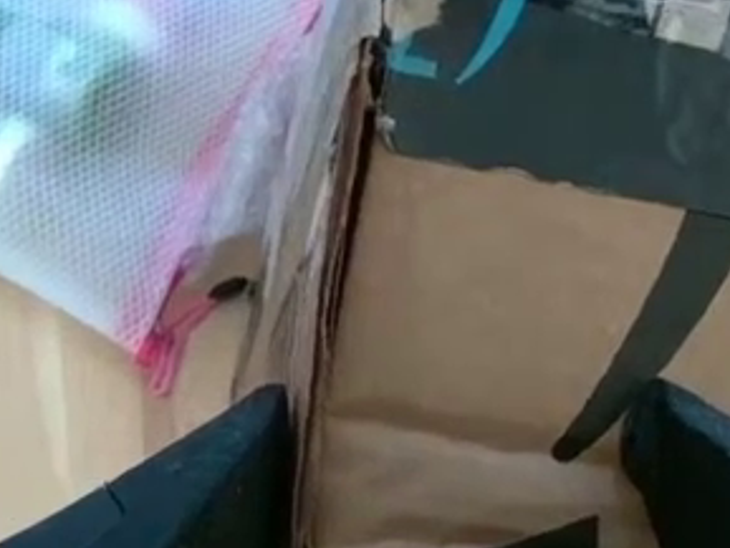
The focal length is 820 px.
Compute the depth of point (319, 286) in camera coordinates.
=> Point (319, 286) appears at a camera distance of 4.0 inches.
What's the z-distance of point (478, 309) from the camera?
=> Judging by eye, point (478, 309) is 4.0 inches from the camera.
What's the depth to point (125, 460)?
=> In camera coordinates, point (125, 460) has a depth of 13.0 inches.
